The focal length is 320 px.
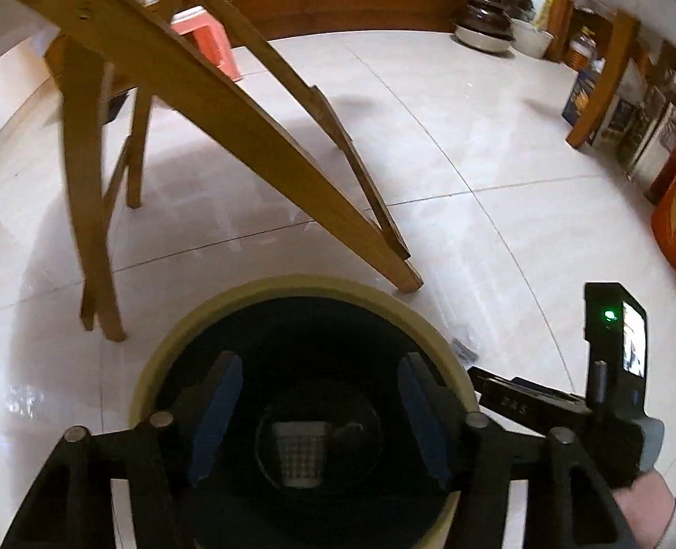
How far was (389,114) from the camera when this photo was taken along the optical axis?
2.754 ft

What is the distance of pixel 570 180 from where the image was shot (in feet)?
2.376

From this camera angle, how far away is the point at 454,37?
1.449m

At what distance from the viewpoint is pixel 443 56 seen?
1187 millimetres

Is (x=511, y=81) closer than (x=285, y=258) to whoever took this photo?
No

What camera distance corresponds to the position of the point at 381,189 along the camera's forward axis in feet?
2.172

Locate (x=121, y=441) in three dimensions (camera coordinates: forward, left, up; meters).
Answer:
(0.062, 0.058, -0.045)

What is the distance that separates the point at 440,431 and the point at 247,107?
181 millimetres

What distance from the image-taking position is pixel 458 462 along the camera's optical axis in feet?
0.213

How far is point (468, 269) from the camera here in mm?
558

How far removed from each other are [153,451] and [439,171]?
0.760m

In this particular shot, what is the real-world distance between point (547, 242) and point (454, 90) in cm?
70.9

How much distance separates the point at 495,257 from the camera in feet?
1.886

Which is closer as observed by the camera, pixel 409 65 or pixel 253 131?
pixel 253 131

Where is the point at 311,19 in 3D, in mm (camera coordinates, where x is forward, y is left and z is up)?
(1235, 118, 1311)

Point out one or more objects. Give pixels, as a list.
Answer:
- white checked cup (298,453)

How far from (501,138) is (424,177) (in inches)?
14.62

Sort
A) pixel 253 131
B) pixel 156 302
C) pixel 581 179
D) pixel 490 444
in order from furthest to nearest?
pixel 581 179
pixel 156 302
pixel 253 131
pixel 490 444
